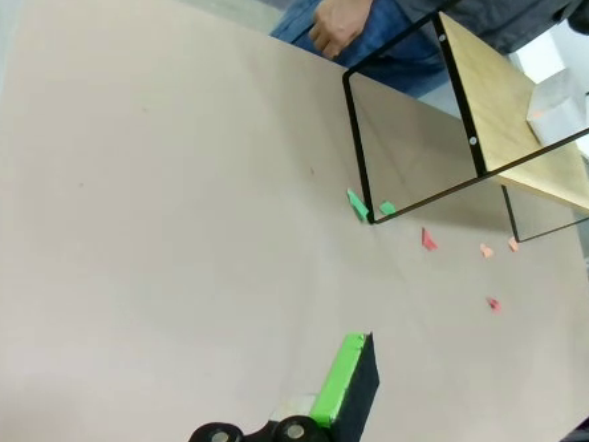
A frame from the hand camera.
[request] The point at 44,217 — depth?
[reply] 0.328 meters
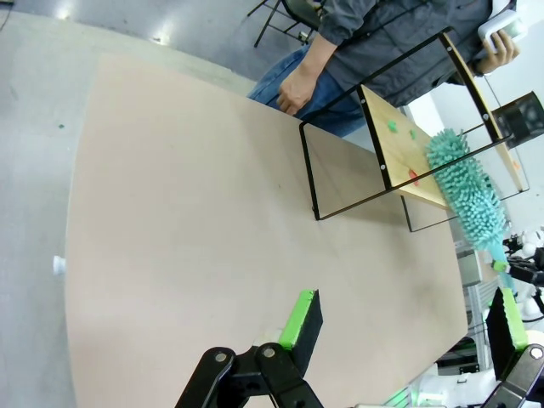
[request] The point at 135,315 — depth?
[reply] 0.305 meters
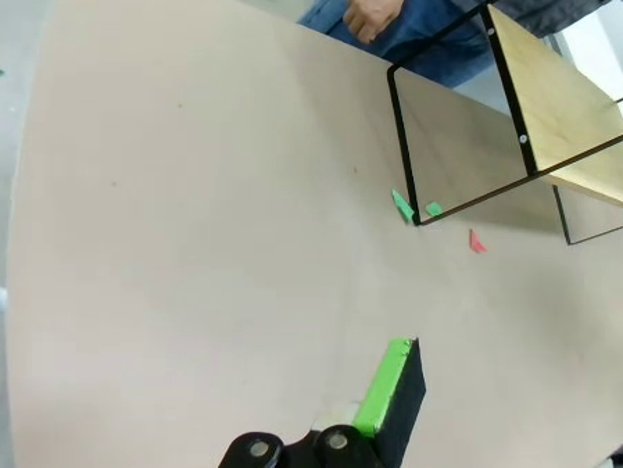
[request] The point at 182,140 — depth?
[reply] 0.429 meters
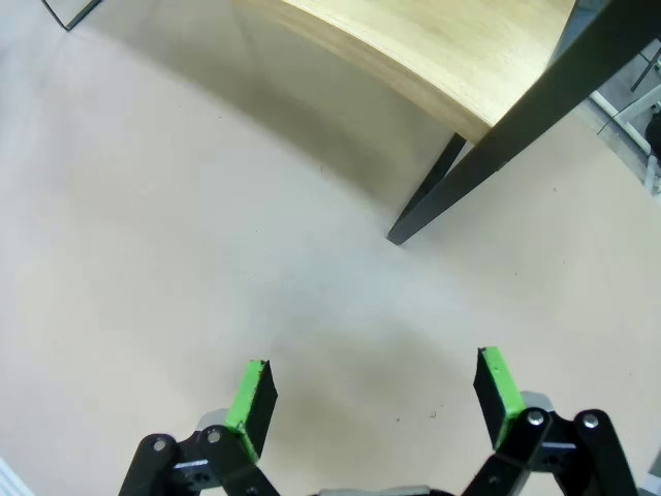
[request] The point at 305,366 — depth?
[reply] 0.237 meters
